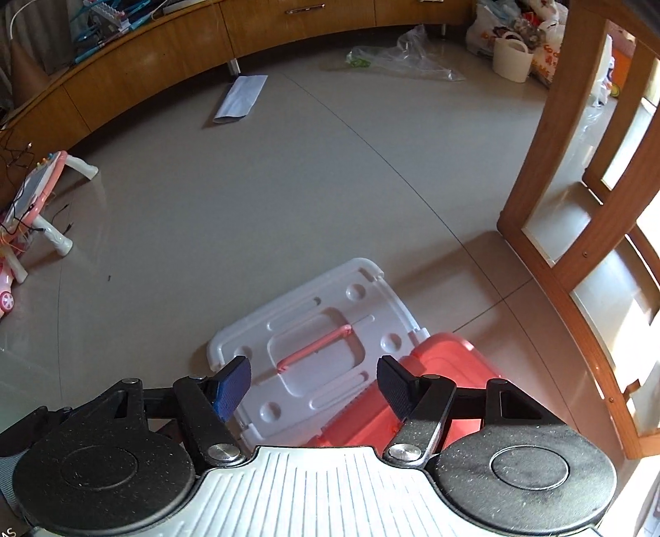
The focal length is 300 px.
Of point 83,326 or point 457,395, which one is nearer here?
point 457,395

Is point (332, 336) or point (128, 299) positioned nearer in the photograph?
point (332, 336)

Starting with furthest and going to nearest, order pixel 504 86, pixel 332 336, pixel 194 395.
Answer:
pixel 504 86 > pixel 332 336 > pixel 194 395

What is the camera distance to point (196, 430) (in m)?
0.064

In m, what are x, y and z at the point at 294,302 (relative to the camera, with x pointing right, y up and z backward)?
(-0.028, -0.018, -0.432)

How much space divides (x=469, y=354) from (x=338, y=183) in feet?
1.380

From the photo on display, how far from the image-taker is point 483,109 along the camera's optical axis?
0.649 metres

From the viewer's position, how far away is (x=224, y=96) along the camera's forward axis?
0.812 meters

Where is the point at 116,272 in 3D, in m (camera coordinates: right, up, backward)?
(-0.402, 0.033, -0.533)

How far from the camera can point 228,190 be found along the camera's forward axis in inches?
23.08

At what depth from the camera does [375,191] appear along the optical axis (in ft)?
1.756

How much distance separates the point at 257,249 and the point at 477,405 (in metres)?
0.462

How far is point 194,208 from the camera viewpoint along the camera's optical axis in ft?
1.896

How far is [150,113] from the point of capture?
86.8 cm

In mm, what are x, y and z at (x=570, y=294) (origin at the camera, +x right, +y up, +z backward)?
(383, -9, -342)

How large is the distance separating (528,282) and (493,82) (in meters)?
0.795

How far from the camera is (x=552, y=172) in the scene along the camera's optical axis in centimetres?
29.5

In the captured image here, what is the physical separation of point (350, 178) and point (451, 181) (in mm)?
199

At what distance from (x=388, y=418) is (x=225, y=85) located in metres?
1.088

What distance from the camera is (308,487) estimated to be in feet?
0.154

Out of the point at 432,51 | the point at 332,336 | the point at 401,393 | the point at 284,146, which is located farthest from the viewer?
the point at 432,51

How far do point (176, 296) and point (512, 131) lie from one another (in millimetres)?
862

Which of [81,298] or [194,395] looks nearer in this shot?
[194,395]
